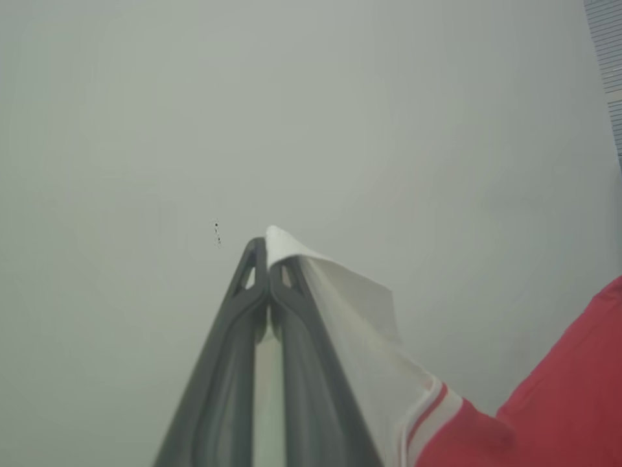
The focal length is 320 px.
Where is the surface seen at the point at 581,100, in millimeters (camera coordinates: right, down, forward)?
(715, -352, 859)

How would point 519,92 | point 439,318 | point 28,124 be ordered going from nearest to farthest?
1. point 28,124
2. point 439,318
3. point 519,92

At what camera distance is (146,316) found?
50.7 centimetres

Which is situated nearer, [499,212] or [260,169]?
[260,169]

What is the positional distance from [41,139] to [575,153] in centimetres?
118.0

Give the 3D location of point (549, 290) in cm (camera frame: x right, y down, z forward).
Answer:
(54.6, 13.2, 76.7)

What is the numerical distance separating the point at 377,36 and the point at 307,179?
362 mm

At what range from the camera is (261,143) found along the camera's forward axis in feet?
1.93

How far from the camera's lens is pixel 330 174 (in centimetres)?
62.5

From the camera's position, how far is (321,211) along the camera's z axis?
0.61 m

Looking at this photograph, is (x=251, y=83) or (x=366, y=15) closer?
(x=251, y=83)

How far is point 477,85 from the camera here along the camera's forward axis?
29.55 inches

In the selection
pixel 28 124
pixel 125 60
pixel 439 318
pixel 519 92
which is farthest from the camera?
pixel 519 92

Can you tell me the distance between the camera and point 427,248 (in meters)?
0.68

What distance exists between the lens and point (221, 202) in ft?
1.83

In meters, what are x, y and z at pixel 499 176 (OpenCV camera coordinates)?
(0.427, -0.131, 0.748)

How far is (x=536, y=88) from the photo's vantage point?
0.80 m

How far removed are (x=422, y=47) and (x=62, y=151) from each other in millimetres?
757

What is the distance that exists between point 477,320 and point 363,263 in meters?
0.29

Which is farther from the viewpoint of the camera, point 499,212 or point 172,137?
point 499,212

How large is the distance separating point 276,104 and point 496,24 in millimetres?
604

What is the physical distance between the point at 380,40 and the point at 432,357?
671 mm

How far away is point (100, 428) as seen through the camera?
47.2 centimetres
